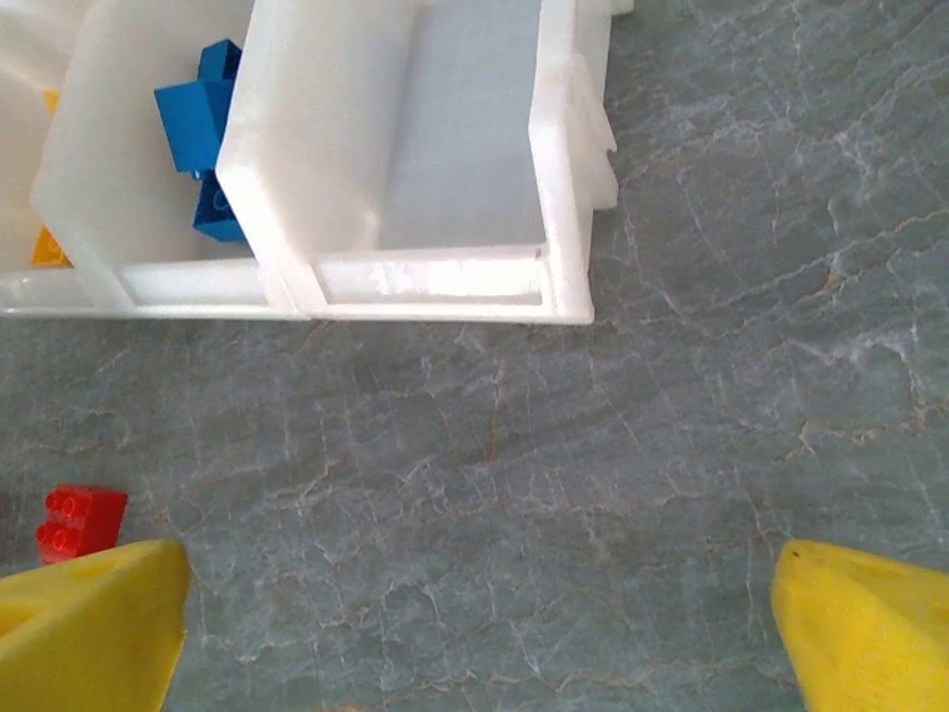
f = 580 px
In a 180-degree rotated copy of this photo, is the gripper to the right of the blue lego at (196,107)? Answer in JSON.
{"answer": "no"}
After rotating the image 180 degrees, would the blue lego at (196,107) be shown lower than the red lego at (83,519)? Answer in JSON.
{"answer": "yes"}
